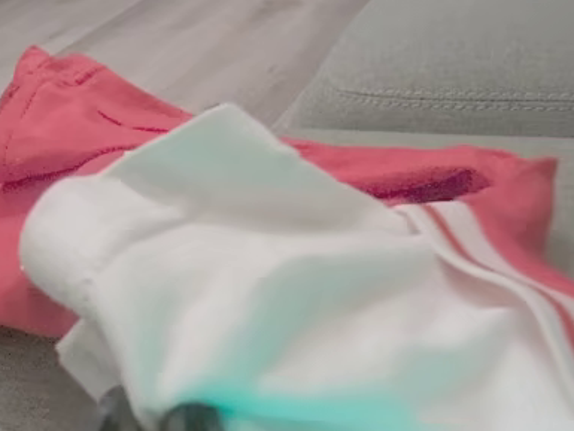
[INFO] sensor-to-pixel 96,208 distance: 148 mm
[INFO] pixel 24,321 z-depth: 210 mm
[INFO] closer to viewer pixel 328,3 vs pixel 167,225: pixel 167,225
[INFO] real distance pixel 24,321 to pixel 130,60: 1615 mm
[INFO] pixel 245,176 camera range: 155 mm
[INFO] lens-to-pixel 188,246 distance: 139 mm
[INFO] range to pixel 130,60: 1752 mm
